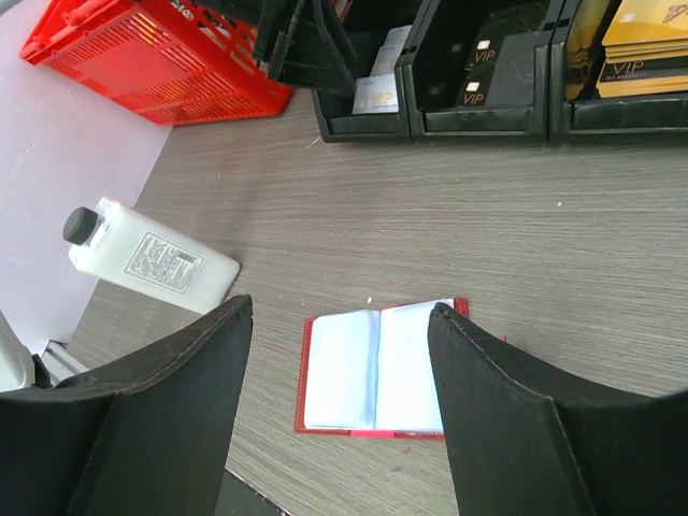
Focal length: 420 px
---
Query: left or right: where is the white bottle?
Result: Left
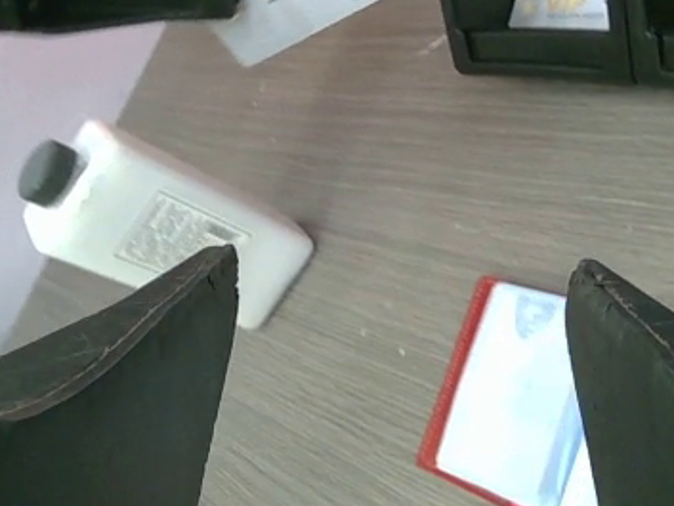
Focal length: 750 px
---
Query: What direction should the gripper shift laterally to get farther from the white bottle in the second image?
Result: Right
